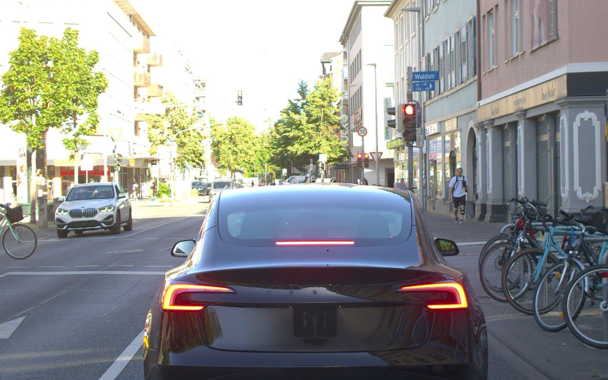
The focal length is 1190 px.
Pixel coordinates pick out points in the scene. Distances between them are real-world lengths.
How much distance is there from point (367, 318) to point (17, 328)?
7.11m

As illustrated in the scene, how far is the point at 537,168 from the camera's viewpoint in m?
32.3

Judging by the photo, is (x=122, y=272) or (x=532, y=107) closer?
(x=122, y=272)

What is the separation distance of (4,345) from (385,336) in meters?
6.08

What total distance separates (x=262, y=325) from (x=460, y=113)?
41.5 meters

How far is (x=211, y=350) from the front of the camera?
18.8 ft

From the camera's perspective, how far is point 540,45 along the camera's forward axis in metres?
31.6

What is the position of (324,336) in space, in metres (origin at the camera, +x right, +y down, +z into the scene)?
(0.10, 0.70, 5.72)

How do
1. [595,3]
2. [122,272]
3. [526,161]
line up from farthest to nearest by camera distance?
[526,161], [595,3], [122,272]

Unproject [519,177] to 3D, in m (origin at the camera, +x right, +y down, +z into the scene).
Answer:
(6.77, -0.41, 37.23)

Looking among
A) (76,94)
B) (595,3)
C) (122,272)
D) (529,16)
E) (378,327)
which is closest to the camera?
(378,327)

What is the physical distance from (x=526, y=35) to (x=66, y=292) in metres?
21.4

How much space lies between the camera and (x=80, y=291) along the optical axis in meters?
16.0

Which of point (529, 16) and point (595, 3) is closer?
point (595, 3)

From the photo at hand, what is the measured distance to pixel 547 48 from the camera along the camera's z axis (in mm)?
30504

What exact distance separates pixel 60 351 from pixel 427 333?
18.0 feet

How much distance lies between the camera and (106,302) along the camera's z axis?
47.7 feet

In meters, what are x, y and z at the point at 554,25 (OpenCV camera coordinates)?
(6.26, -4.09, 29.63)

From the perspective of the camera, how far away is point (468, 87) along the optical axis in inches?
1759

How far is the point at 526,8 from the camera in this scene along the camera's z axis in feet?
112

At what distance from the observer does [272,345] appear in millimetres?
5703

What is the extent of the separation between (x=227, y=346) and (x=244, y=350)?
0.85 ft
